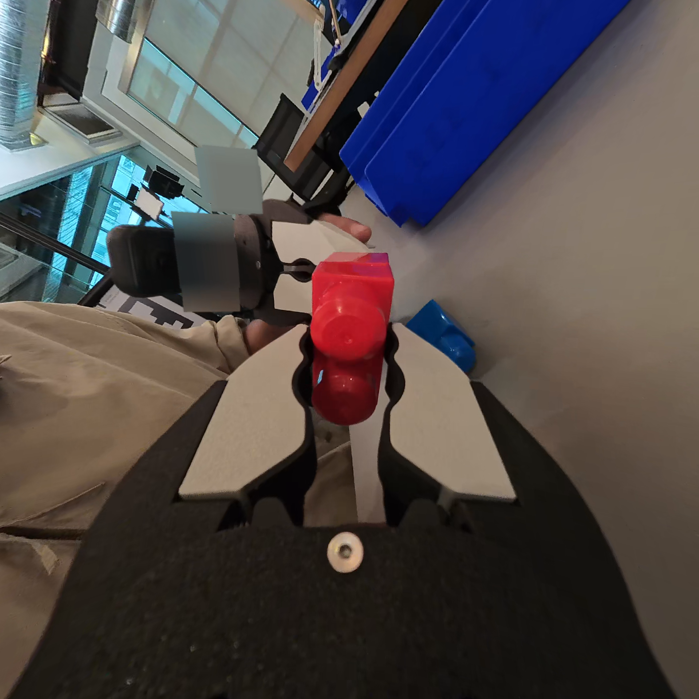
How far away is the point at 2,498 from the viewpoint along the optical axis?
0.735 feet

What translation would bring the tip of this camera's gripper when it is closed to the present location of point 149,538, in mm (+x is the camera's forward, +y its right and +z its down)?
(-89, -37, 45)

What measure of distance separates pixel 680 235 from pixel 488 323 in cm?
10.4

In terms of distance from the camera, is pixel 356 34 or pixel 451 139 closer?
pixel 451 139

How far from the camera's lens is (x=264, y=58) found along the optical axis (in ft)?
12.63

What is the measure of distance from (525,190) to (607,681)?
30.8 cm

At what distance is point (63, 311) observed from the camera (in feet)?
1.19

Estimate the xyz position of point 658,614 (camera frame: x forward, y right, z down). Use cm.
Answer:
(10.6, 11.1, 9.6)

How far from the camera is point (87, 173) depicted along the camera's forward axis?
3.78 m

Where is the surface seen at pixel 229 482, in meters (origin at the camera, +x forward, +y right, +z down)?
(0.064, -0.026, 0.029)

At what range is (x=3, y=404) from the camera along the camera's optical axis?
0.852ft

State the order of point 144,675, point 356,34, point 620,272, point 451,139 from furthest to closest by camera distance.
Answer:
point 356,34, point 451,139, point 620,272, point 144,675

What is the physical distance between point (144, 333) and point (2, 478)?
0.21m

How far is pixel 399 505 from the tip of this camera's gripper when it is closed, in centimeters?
14.1

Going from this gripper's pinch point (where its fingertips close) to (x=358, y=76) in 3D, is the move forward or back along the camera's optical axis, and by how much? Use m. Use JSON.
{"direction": "forward", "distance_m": 0.457}

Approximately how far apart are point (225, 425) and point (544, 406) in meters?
0.17

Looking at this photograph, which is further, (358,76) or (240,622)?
(358,76)

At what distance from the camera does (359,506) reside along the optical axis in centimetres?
23.6

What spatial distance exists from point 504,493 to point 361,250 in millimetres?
141

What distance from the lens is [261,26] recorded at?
3.66 metres

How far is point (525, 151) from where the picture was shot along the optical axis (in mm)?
279

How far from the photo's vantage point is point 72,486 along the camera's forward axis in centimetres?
24.5

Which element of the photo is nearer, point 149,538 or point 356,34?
point 149,538

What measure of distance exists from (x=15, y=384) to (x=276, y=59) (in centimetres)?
530.0

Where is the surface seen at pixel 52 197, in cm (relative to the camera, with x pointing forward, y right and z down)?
(357.9, -361.9, -185.5)

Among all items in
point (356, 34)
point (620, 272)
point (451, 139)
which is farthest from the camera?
point (356, 34)

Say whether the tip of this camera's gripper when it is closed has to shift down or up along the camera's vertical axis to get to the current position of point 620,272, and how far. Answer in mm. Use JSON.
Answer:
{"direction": "up", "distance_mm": 35}
